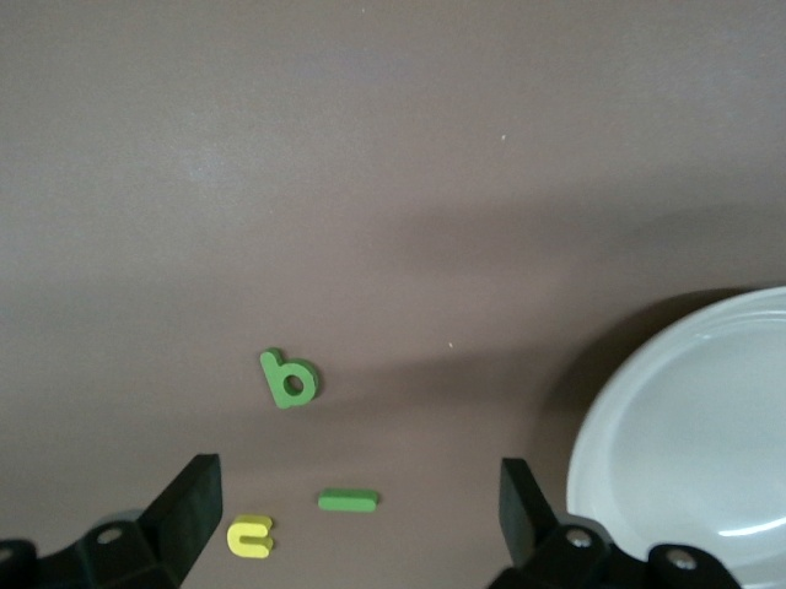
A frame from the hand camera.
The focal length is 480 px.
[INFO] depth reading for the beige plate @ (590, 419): 22.1 cm
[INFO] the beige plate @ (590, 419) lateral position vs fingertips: right: 10.2 cm
